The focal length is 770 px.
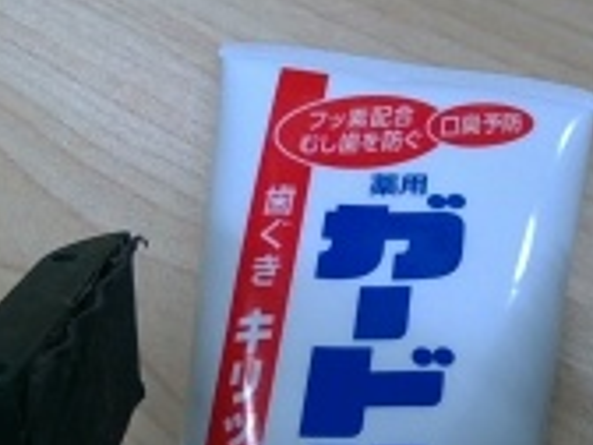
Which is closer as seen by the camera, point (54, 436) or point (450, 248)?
point (54, 436)

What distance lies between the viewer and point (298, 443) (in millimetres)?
101

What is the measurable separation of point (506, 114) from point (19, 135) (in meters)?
0.08

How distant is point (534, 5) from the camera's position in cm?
13.4

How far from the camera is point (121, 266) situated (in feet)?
0.30

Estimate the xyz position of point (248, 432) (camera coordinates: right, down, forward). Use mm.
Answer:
(-6, 28, 103)

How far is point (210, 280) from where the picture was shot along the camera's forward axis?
11.0 centimetres

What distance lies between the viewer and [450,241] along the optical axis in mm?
108

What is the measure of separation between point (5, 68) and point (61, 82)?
0.036ft

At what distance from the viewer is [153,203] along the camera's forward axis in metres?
0.13

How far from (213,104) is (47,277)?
0.06 m

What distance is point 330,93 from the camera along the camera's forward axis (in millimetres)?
119

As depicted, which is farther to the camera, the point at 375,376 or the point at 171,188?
the point at 171,188

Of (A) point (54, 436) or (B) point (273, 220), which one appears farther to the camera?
(B) point (273, 220)

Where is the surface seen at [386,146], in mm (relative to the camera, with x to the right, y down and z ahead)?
(14, -11, 115)

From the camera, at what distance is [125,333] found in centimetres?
9.2
